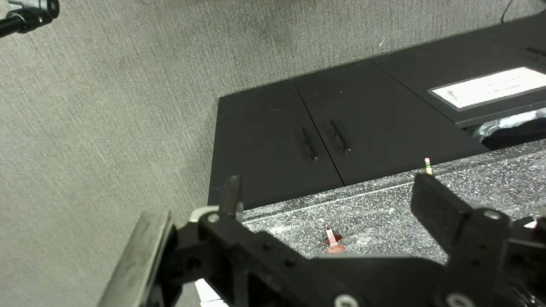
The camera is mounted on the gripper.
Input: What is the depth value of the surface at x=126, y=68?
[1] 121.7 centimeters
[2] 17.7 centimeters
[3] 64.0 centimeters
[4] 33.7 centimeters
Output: 1
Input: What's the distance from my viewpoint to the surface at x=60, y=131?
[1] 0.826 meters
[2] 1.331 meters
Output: 2
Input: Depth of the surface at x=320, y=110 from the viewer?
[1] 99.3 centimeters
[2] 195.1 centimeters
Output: 1
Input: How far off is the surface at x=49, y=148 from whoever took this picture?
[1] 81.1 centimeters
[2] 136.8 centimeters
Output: 2
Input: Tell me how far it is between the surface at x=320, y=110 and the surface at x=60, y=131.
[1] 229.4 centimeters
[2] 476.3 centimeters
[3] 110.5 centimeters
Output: 3
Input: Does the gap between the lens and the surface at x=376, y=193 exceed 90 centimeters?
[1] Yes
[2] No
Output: 2
